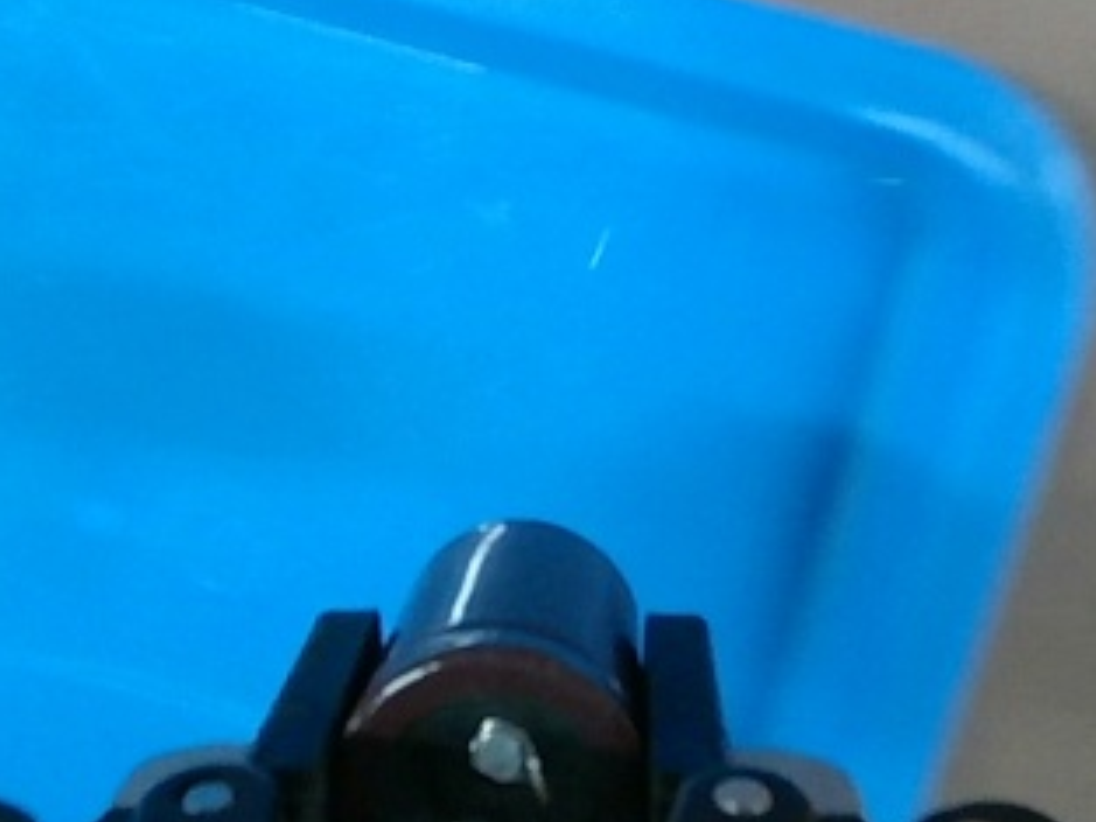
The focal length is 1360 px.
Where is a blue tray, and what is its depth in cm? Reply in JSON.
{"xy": [33, 250], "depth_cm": 26.9}
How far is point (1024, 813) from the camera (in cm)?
11.2
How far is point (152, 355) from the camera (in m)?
0.270
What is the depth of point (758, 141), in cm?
25.0
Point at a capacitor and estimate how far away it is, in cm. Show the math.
Location: (491, 788)
Endpoints: (344, 736), (642, 736)
Span in the image = 642 − 344 = 298 px
Physical span ≈ 2.7 cm
Distance from the camera = focal length × physical span ÷ span in the image = 1360 × 2.7 ÷ 298 = 12.3 cm
